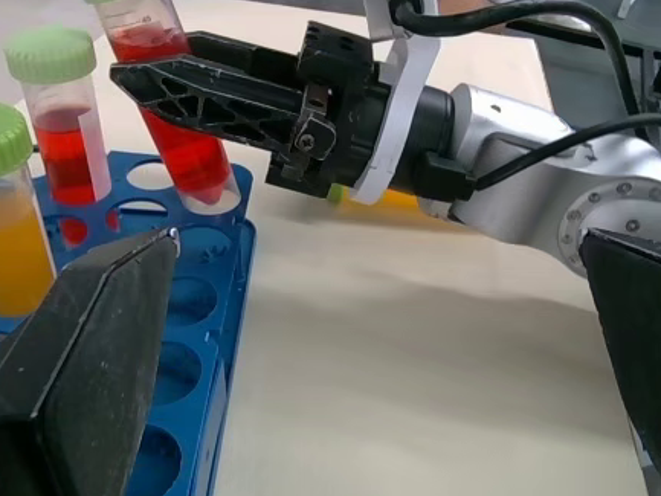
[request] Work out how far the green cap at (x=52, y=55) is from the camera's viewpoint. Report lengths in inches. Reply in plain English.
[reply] In camera coordinates, the green cap at (x=52, y=55) has a depth of 9.4 in.
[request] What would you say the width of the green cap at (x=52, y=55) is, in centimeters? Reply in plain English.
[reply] From the image, the width of the green cap at (x=52, y=55) is estimated at 3.3 cm.
